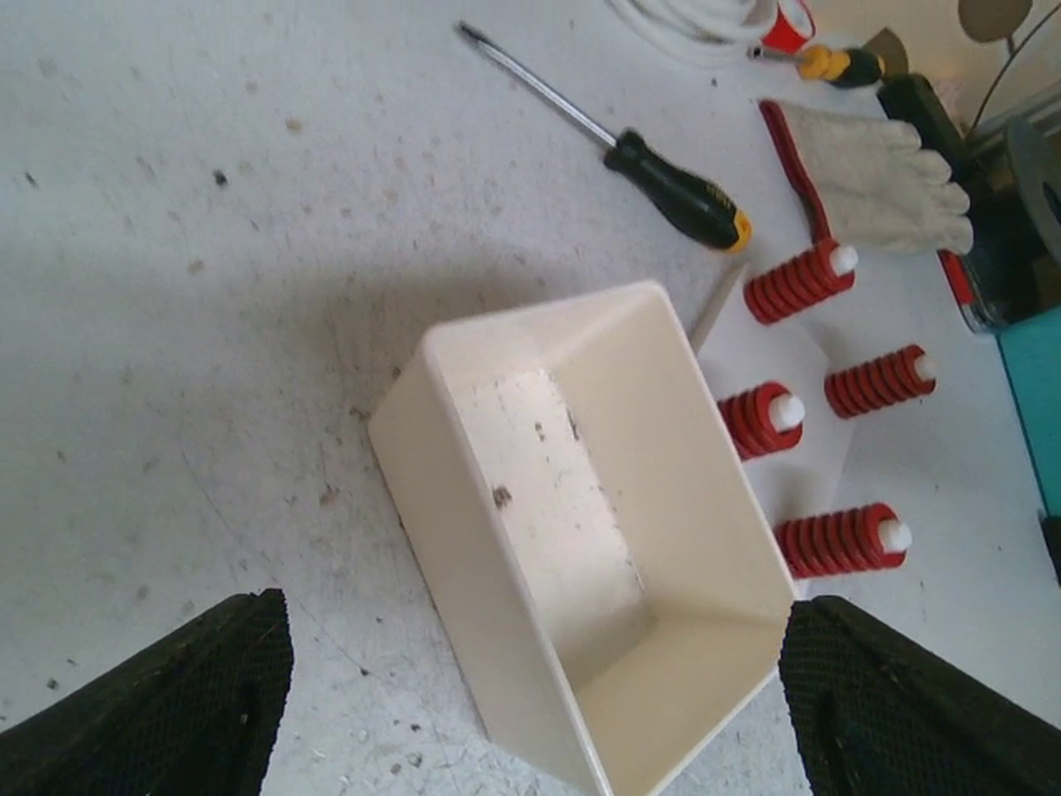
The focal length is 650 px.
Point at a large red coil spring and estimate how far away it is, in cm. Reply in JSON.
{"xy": [838, 543], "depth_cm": 30.2}
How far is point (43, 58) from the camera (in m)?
0.216
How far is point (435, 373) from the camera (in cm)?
17.8
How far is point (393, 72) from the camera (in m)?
0.299
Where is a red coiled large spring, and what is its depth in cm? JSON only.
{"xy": [897, 377], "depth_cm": 36.4}
